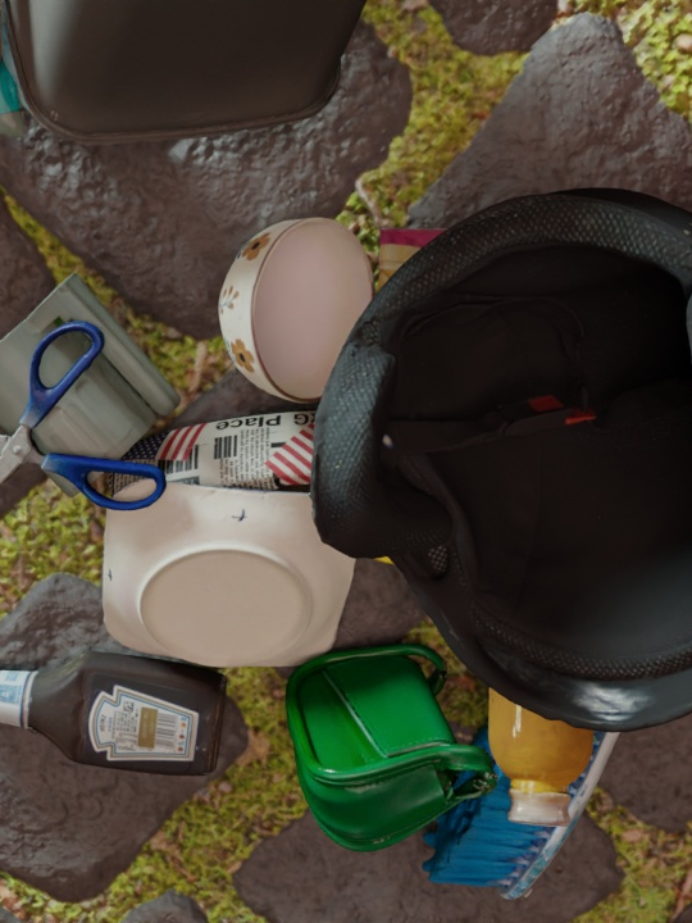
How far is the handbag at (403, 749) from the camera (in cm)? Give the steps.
Edges: (328, 652), (416, 832)
Real size: about 13.1 cm
Size in the image = sqrt((416 - 328)^2 + (832 - 652)^2) = 200 px
Focal length: about 1180 px
Depth = focal length * real size / size in the image = 1180 * 13.1 / 200 = 77.3 cm
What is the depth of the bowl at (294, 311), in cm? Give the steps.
Edges: (336, 221), (252, 384)
Real size: about 11.5 cm
Size in the image = sqrt((336 - 252)^2 + (384 - 221)^2) = 183 px
Depth = focal length * real size / size in the image = 1180 * 11.5 / 183 = 74.2 cm
